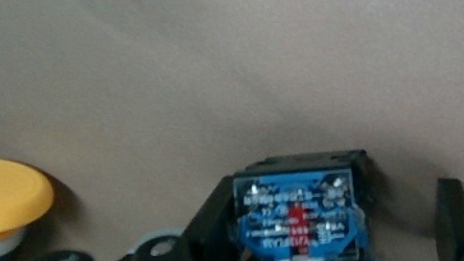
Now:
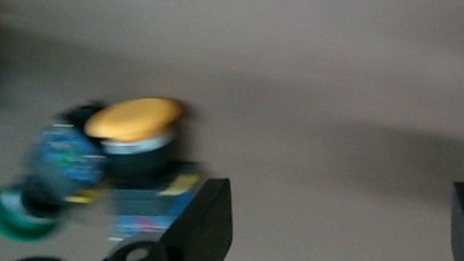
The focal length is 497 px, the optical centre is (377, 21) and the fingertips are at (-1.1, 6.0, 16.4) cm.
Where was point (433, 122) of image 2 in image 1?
out of view
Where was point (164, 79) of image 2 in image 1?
[56, 139]
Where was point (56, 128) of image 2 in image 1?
out of view
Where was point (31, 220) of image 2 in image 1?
out of view
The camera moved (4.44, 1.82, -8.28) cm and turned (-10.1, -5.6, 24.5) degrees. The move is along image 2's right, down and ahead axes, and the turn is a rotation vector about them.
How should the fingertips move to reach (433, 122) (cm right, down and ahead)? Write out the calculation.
Same point in image 1: out of view, so can't triangulate
Depth: about 24.7 cm
Right of the camera = (x - centre x) * depth / focal length = (433 - 377) * 24.7 / 497 = 2.8 cm
Down from the camera = (y - centre y) * depth / focal length = (122 - 21) * 24.7 / 497 = 5.0 cm
From the fingertips = (right, down, depth) - fingertips = (2.8, 5.0, 24.7) - (-1.1, 6.0, 16.4) = (3.9, -1.0, 8.3) cm
Would the fingertips close on that exact spot? no
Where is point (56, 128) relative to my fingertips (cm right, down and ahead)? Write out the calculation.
Same point in image 1: out of view, so can't triangulate
Depth: about 25.8 cm
Right of the camera: about -16.9 cm
Down from the camera: about 5.6 cm
From the fingertips = (right, down, depth) - fingertips = (-16.9, 5.6, 25.8) - (-1.1, 6.0, 16.4) = (-15.8, -0.4, 9.4) cm
Would the fingertips close on that exact spot? no
